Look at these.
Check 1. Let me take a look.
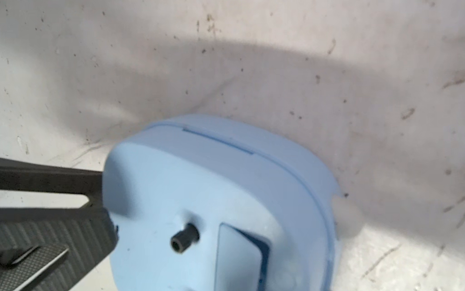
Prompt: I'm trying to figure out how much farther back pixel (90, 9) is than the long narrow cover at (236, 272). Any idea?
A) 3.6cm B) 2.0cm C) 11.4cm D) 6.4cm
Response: D) 6.4cm

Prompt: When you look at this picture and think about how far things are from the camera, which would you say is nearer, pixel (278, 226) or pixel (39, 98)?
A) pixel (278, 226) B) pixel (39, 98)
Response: A) pixel (278, 226)

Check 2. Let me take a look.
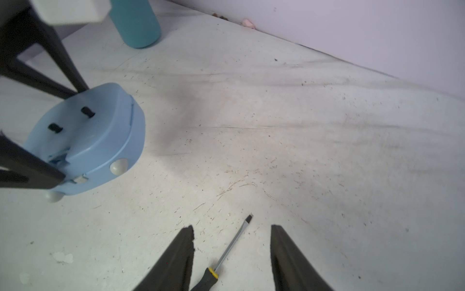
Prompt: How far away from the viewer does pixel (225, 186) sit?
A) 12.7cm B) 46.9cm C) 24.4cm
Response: C) 24.4cm

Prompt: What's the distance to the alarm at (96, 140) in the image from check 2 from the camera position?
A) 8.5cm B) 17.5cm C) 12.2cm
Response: C) 12.2cm

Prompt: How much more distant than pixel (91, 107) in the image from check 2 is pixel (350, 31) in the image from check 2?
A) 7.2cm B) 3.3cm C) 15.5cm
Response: C) 15.5cm

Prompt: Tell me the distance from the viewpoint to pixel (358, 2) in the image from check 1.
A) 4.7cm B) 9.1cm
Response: B) 9.1cm

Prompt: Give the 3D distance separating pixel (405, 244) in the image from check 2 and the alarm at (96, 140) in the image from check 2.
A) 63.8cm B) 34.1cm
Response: B) 34.1cm

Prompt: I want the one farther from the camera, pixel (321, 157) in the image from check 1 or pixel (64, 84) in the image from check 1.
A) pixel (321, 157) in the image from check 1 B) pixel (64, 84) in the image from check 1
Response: B) pixel (64, 84) in the image from check 1

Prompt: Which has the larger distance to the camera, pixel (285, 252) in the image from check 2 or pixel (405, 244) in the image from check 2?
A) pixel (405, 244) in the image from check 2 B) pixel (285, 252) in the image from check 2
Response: A) pixel (405, 244) in the image from check 2

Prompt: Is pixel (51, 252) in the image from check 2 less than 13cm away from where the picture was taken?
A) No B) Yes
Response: A) No

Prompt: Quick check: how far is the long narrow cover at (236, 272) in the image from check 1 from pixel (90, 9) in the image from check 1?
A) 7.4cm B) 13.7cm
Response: B) 13.7cm

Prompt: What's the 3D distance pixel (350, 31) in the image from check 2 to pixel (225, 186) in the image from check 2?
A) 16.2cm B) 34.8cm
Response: B) 34.8cm

